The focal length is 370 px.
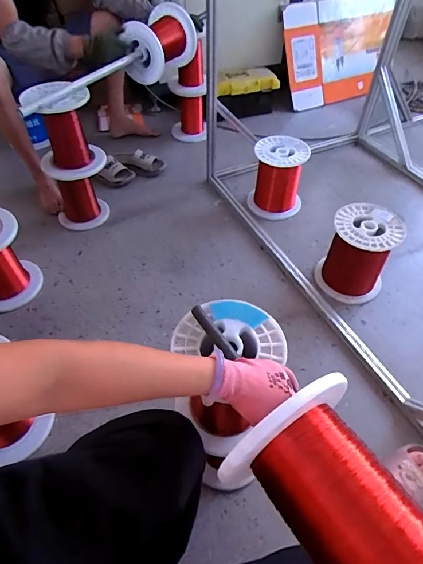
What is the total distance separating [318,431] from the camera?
1.330 ft

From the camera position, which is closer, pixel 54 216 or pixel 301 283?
pixel 301 283

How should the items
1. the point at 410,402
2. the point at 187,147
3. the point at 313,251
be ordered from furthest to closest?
1. the point at 187,147
2. the point at 313,251
3. the point at 410,402

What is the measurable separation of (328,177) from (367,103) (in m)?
0.365

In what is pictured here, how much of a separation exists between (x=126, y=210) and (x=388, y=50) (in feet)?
4.047

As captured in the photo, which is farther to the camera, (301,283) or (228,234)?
(228,234)

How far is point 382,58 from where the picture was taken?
1.496 m

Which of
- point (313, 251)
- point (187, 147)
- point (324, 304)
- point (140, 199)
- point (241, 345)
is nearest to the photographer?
point (241, 345)

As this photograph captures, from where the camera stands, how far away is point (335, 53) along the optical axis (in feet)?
6.421

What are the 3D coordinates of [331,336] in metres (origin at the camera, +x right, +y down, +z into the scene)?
(0.349, 0.159, 1.063)

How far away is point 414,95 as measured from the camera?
204.4cm

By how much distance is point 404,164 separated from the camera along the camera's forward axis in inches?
60.76

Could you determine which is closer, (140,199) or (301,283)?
(301,283)

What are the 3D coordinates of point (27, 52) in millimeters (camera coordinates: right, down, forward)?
(-661, -826, 1318)

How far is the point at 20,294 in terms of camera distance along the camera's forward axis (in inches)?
45.50

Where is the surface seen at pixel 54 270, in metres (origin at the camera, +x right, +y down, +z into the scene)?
(-0.530, -0.038, 1.234)

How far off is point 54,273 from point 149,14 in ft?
3.395

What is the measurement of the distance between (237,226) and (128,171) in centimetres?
56.2

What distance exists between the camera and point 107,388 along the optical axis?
37.6cm

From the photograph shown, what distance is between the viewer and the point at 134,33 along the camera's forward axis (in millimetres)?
1285

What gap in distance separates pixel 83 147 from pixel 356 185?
109.1cm

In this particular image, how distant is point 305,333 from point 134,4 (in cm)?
146.1

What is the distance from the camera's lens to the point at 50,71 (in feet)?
4.464
